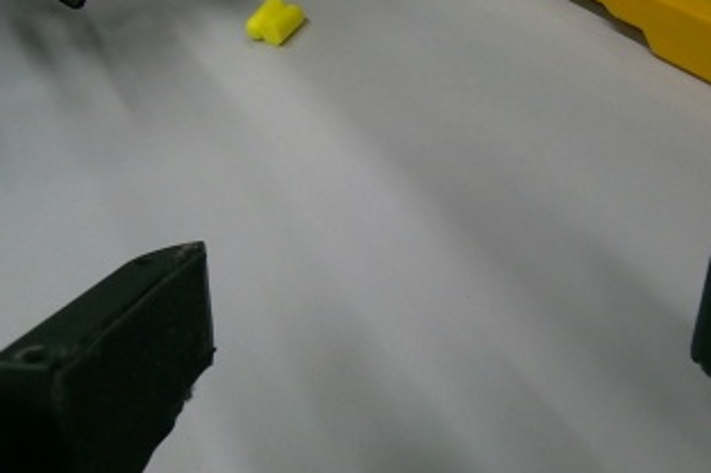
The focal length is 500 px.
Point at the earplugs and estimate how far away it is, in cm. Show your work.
Pixel: (275, 19)
Edges: (257, 39), (294, 2)
Apparent size = √((294 − 257)² + (39 − 2)²) = 52 px
Actual size ≈ 2.7 cm
Distance = focal length × actual size ÷ apparent size = 500 × 2.7 ÷ 52 = 26.0 cm
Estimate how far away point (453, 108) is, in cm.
20.4
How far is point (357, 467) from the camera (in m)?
0.13
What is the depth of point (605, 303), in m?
0.14
